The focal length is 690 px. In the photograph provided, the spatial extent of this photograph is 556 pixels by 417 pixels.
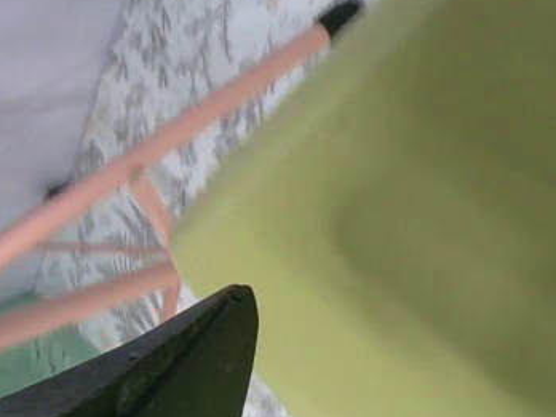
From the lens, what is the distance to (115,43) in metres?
0.58

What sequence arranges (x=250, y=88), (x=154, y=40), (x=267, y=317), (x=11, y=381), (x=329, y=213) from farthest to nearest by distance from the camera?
1. (x=11, y=381)
2. (x=154, y=40)
3. (x=250, y=88)
4. (x=267, y=317)
5. (x=329, y=213)

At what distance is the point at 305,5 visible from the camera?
1.411 ft

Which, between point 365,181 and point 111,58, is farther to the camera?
point 111,58

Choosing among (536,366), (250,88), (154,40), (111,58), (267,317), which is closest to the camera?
(536,366)

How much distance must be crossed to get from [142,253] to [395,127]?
468 mm

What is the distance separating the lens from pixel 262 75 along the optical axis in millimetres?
385

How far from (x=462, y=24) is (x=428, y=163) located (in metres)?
0.03

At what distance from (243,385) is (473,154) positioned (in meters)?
0.07

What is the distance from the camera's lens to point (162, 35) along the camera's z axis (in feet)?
1.75

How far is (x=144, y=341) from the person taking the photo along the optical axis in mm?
115

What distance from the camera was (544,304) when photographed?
15.5 centimetres

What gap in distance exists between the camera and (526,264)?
0.15m

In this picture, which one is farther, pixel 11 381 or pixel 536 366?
pixel 11 381

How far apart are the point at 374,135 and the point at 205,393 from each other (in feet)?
0.25

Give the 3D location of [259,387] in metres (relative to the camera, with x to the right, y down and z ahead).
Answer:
(-0.012, 0.139, 0.551)

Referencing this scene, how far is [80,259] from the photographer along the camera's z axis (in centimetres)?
69.6

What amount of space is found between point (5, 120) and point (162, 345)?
509mm

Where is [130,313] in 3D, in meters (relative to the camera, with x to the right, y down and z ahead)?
(-0.127, 0.095, 0.658)

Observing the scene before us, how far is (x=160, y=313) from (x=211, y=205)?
424 mm

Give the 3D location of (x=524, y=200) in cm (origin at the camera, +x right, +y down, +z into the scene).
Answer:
(5.6, -0.2, 15.0)

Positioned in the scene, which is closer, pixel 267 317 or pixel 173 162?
pixel 267 317

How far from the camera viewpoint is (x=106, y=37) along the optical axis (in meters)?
0.57
